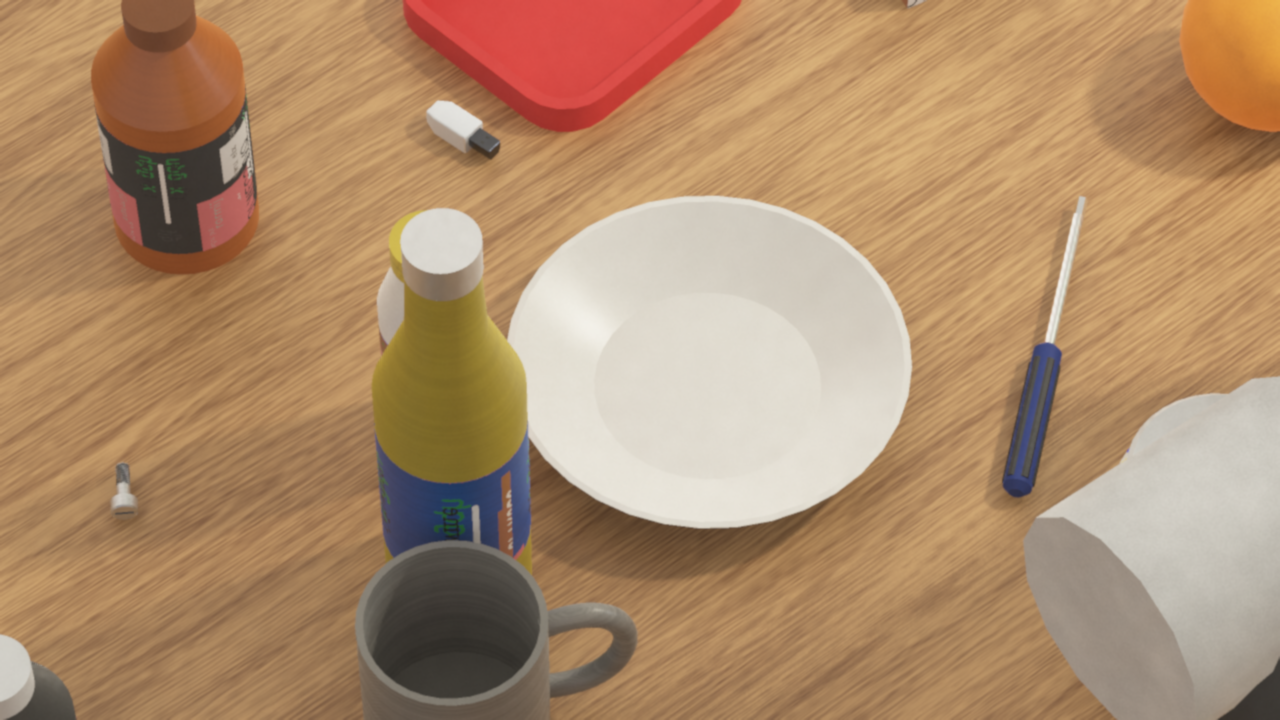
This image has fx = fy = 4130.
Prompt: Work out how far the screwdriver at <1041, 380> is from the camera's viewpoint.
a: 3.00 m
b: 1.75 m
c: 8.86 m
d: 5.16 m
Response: b

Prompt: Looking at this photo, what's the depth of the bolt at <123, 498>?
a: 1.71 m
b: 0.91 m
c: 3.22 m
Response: a

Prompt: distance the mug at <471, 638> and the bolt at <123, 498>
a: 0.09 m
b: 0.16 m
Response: b

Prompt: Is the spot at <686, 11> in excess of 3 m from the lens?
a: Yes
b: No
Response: b

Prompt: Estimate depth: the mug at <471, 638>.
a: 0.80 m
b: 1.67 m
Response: b

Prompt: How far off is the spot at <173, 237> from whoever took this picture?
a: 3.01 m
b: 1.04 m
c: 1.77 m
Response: c

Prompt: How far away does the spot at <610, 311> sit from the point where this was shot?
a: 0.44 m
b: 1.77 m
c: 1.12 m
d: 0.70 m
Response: b

